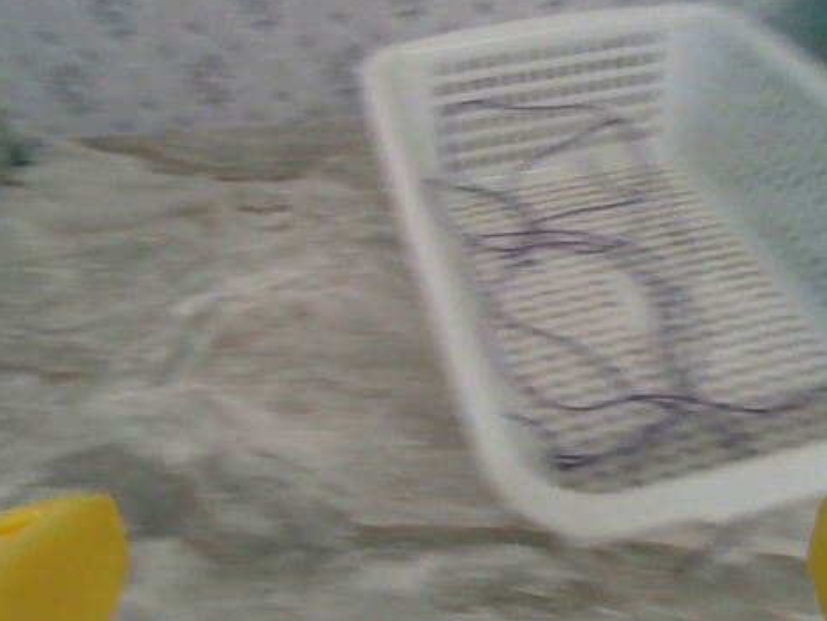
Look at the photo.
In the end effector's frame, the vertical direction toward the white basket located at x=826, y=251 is down.
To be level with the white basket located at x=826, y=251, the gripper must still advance 12 in.
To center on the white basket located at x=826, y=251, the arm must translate right.
